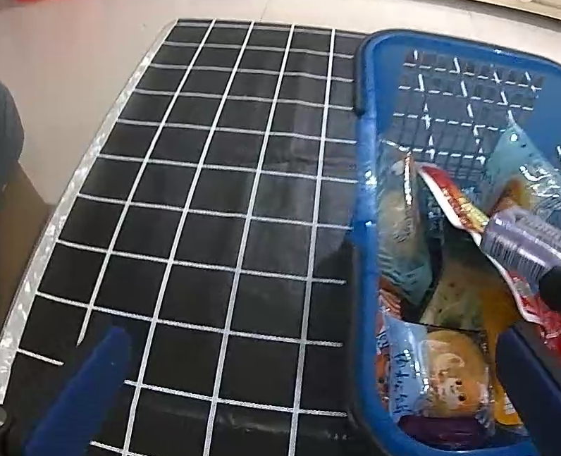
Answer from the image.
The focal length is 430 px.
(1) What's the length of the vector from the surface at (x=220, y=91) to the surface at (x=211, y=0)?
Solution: Approximately 1.167 m
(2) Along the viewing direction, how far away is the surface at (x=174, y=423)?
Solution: Approximately 0.248 m
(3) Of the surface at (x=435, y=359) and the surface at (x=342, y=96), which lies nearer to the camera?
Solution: The surface at (x=435, y=359)
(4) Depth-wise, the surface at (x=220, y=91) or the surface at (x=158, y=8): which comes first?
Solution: The surface at (x=220, y=91)
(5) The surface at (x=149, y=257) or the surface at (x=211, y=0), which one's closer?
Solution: The surface at (x=149, y=257)
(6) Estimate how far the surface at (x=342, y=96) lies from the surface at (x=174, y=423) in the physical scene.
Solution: Approximately 0.335 m
